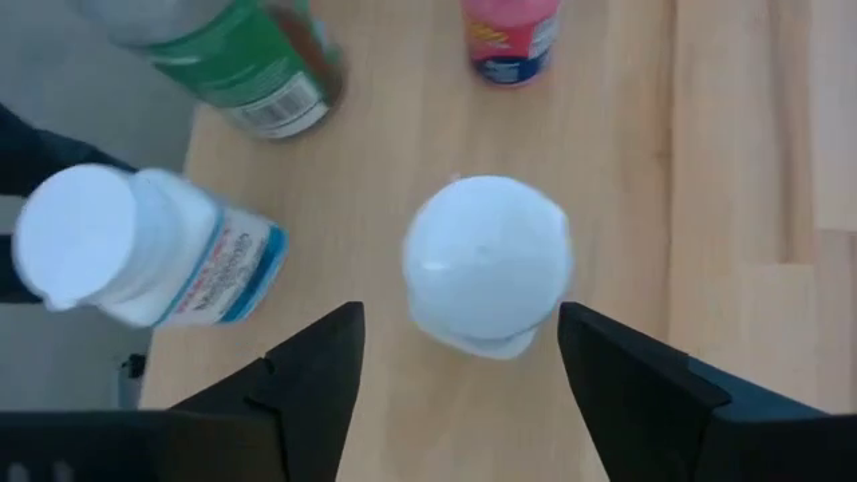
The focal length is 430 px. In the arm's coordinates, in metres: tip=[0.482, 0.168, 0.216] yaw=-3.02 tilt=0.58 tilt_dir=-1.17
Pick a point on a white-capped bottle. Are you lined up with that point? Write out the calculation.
White-capped bottle: pixel (488, 263)
Spot straight below the gripper: (467, 317)
Error right in the picture ≈ 0.006 m
Error up in the picture ≈ 0.011 m
Picture right, in the arm's axes = (cos(yaw), sin(yaw)) = (cos(-3.02), sin(-3.02)) = (-0.993, -0.121)
Picture up, in the arm's axes = (-sin(yaw), cos(yaw)) = (0.121, -0.993)
Move = error right × picture right + error up × picture up = 0.006 × (-0.993, -0.121) + 0.011 × (0.121, -0.993) = (-0.005, -0.012) m
Target = tip + move = (0.482, 0.168) + (-0.005, -0.012) = (0.477, 0.156) m
Length of the move = √((-0.005)² + (-0.012)²) = 0.013 m
Lined up (within 0.02 m)? 0.013 < 0.02, so yes
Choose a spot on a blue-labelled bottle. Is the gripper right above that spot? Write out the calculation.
Blue-labelled bottle: pixel (141, 265)
Spot straight below the gripper: (467, 317)
Error right in the picture ≈ -0.093 m
Error up in the picture ≈ 0.015 m
Picture right, in the arm's axes = (cos(yaw), sin(yaw)) = (cos(-3.02), sin(-3.02)) = (-0.993, -0.121)
Picture up, in the arm's axes = (-sin(yaw), cos(yaw)) = (0.121, -0.993)
Move = error right × picture right + error up × picture up = -0.093 × (-0.993, -0.121) + 0.015 × (0.121, -0.993) = (0.094, -0.004) m
Target = tip + move = (0.482, 0.168) + (0.094, -0.004) = (0.576, 0.164) m
Length of the move = √(0.094² + (-0.004)²) = 0.094 m
Lined up (within 0.02 m)? 0.094 ≥ 0.02, so no
